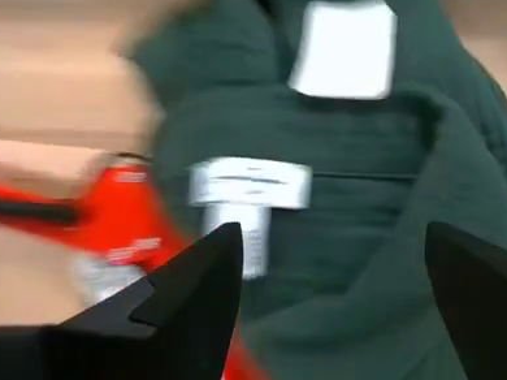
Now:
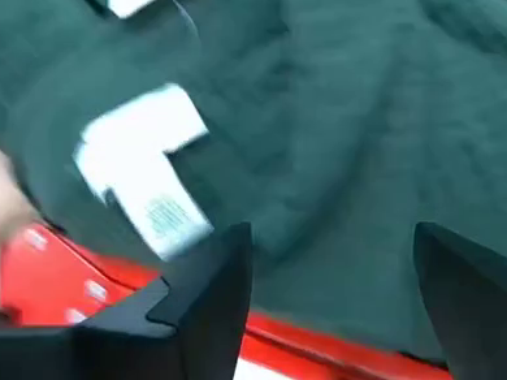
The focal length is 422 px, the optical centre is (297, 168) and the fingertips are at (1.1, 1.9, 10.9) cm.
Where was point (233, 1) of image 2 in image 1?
[383, 139]
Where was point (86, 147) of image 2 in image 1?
[206, 169]
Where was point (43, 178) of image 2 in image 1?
[166, 160]
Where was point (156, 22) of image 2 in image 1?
[319, 112]
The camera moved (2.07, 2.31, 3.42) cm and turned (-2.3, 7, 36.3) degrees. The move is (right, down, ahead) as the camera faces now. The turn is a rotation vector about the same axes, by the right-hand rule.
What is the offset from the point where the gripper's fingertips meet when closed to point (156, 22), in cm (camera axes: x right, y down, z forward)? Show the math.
Match in image 1: (319, 112)
Lens distortion: small
Without the rotation = (319, 112) rotated by (2.3, -7, -36.3) degrees = (228, 109)
Shift in y = 109 - 22 = 87 px
Pixels from centre = 109 - 168 = -59 px
Depth = (focal length * move down - pixels from centre * move ahead) / shift = (422 * 2.31 - (-59) * 3.42) / 87 = (974.82 - (-201.78)) / 87 = 1176.6 / 87 = 13.5 cm
Right of the camera = (x - centre x) * depth / focal length = (156 - 297) * 13.5 / 422 = -4.5 cm
Down from the camera = (y - centre y) * depth / focal length = (22 - 168) * 13.5 / 422 = -4.7 cm
Offset = (right, down, depth) - fingertips = (-4.5, -4.7, 13.5) - (1.1, 1.9, 10.9) = (-5.6, -6.6, 2.6) cm
If I closed now, would that point be between the fingertips? no
